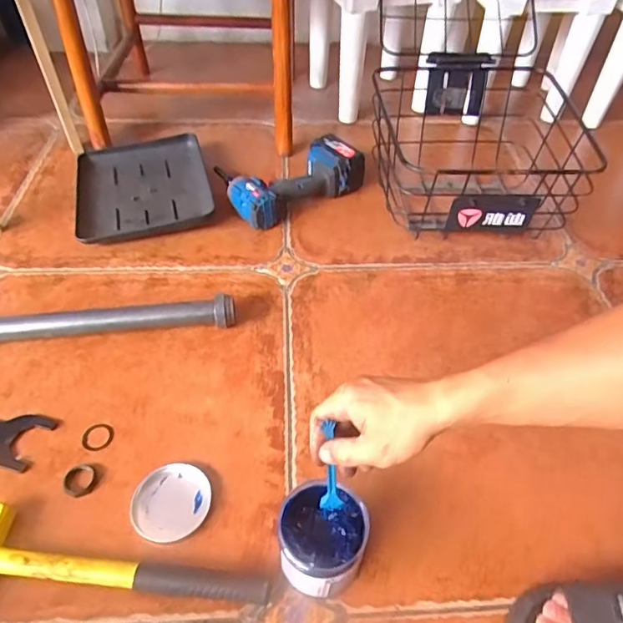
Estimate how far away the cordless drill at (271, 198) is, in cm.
93.5
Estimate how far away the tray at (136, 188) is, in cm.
93.7
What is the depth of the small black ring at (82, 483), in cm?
57.2
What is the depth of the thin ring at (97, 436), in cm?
61.5
